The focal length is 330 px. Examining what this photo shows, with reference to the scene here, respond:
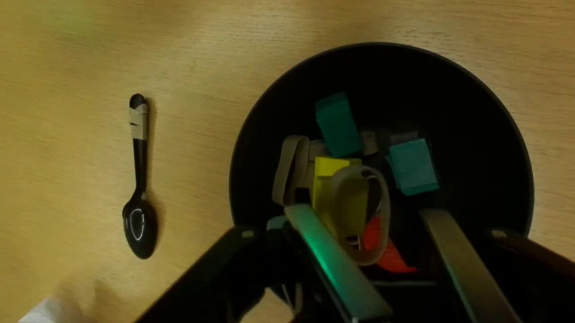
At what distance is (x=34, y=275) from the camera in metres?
0.351

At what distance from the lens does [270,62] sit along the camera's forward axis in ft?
0.947

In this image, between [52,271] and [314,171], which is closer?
[314,171]

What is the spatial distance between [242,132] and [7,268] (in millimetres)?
346

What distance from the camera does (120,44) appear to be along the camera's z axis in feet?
1.114

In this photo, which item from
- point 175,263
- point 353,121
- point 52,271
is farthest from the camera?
point 52,271

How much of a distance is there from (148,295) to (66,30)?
299 millimetres

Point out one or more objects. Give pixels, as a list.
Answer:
- folded tan band [284,172]
- yellow block [319,190]

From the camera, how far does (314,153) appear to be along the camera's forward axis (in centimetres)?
25.3

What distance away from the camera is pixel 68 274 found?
337 mm

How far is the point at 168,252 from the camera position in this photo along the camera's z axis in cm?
30.5

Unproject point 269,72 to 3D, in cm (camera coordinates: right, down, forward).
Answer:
(-1.7, -8.0, 28.8)

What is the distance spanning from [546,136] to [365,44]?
143 millimetres

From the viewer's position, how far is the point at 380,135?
0.825ft

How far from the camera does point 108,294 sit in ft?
1.054

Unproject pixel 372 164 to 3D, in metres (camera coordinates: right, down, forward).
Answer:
(0.063, 0.001, 0.250)

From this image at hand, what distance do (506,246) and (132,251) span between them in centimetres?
30.8

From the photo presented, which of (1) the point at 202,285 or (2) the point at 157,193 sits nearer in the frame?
(1) the point at 202,285
